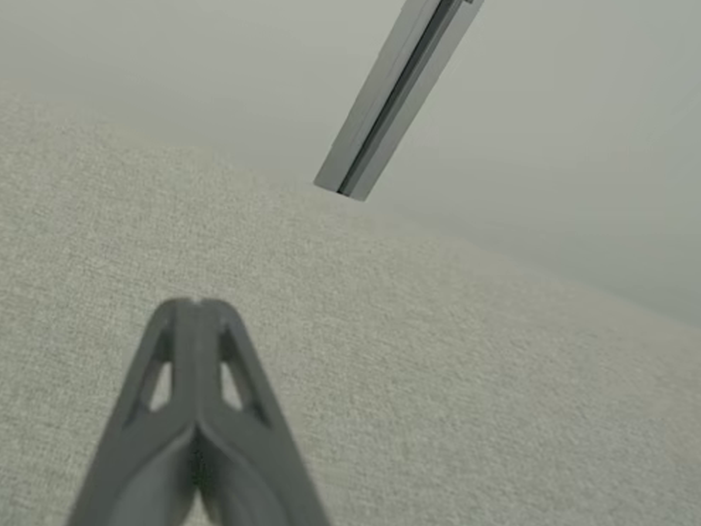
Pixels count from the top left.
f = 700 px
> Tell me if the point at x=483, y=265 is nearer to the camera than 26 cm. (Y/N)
N
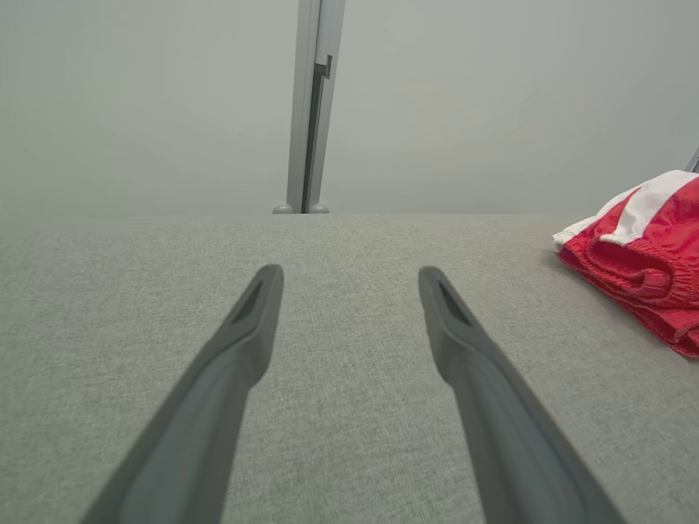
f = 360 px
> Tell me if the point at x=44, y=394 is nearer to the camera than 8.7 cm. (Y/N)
N
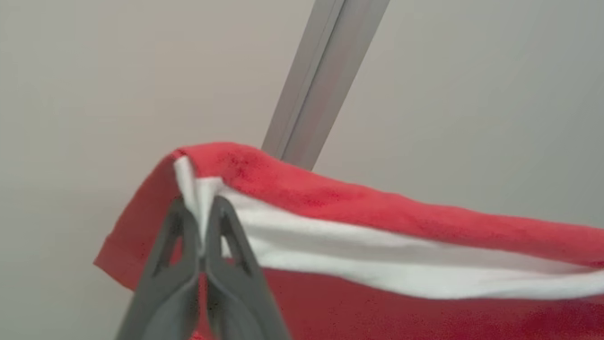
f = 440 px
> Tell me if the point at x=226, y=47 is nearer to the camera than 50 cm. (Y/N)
Y
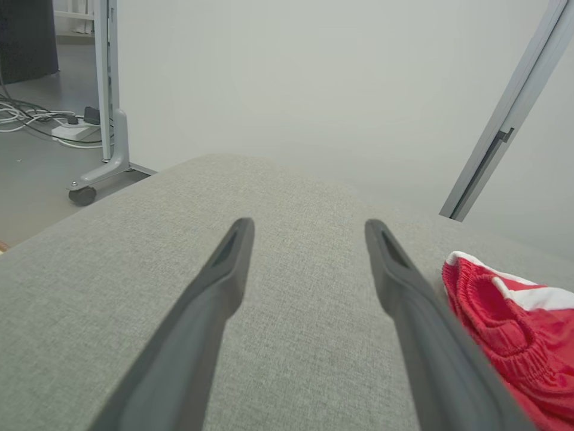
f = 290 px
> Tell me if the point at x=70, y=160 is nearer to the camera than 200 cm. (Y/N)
Y
